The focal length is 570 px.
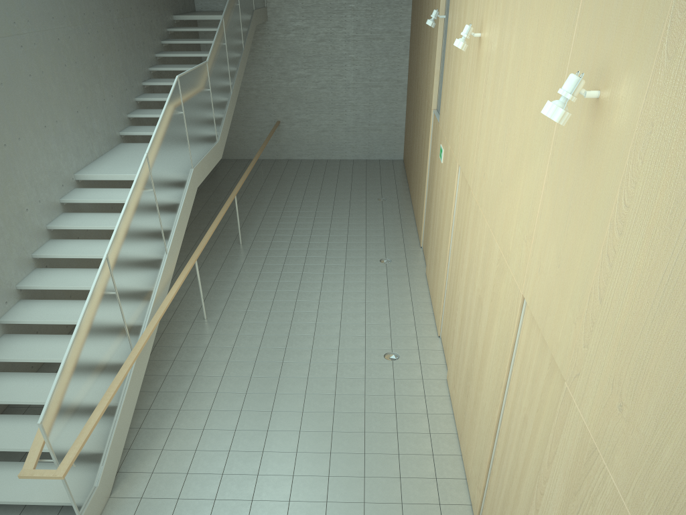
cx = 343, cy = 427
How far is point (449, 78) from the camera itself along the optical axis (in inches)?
259

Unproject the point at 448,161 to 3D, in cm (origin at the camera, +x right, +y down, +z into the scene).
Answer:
(121, -306, 652)

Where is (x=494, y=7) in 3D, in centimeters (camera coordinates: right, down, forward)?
(115, -319, 432)

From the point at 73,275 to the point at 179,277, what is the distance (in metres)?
1.15

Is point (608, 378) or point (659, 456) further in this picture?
point (608, 378)

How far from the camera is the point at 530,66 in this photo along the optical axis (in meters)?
3.33

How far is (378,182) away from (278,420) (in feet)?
28.8

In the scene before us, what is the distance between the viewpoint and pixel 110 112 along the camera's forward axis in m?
8.34

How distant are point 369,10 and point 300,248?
6.76m

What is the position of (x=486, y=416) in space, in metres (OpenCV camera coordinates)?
(1.09, -0.09, 4.36)

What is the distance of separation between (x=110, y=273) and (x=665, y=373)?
4539 millimetres

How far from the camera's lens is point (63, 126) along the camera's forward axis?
7.05m

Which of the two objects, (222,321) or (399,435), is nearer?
(399,435)

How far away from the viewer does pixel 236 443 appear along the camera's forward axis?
5524 mm

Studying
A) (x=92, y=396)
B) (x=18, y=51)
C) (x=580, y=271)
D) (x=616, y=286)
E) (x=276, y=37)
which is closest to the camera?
(x=616, y=286)

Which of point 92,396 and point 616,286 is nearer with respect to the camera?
point 616,286

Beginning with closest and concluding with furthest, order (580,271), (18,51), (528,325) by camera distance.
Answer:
(580,271) → (528,325) → (18,51)

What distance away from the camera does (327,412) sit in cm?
591

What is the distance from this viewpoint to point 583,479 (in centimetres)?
244

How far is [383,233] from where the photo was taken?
10041 mm

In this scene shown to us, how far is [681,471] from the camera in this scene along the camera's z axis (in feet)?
5.58

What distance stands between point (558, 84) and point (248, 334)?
4961 millimetres

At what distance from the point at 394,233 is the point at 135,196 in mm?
5580
